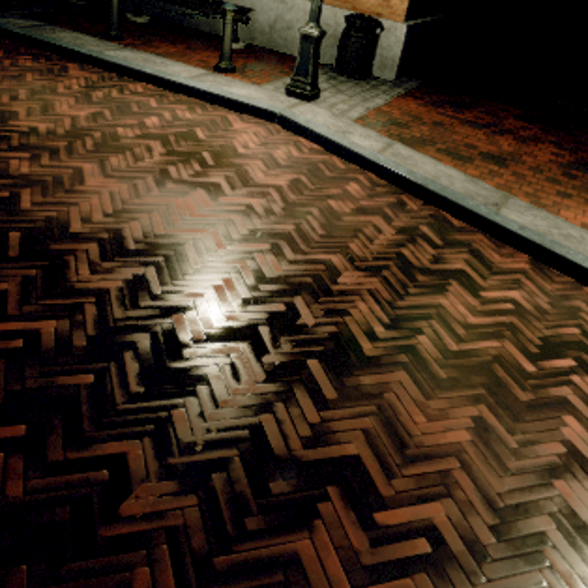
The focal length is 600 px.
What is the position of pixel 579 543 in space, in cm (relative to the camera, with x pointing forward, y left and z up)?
(278, -135, -119)

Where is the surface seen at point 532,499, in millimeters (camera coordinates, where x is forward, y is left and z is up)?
(2973, -1206, -1041)

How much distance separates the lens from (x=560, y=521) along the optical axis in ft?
9.44

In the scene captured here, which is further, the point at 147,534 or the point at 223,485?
the point at 223,485

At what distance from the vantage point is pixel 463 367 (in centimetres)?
384

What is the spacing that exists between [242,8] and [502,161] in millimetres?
5506

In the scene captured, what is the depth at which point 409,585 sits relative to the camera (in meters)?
2.45

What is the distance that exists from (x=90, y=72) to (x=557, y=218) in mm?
6171

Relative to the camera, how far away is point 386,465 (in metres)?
3.01

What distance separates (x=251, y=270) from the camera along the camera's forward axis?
4.45 meters

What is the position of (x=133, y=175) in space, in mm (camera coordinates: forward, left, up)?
(5568, 1470, 1078)

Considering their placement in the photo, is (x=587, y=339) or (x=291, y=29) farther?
(x=291, y=29)

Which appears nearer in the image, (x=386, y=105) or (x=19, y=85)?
(x=19, y=85)

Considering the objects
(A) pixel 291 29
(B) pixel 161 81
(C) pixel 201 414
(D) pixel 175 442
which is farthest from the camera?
(A) pixel 291 29

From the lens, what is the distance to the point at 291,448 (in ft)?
9.87

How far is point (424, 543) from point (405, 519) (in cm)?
14

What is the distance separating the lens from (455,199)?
19.4ft

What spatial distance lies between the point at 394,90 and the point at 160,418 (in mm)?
7814

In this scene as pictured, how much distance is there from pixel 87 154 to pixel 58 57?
3.64 m

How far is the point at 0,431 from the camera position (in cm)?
281

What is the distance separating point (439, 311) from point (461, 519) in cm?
186

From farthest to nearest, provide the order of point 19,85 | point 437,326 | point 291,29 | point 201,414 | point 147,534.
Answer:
1. point 291,29
2. point 19,85
3. point 437,326
4. point 201,414
5. point 147,534

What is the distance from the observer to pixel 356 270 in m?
4.71
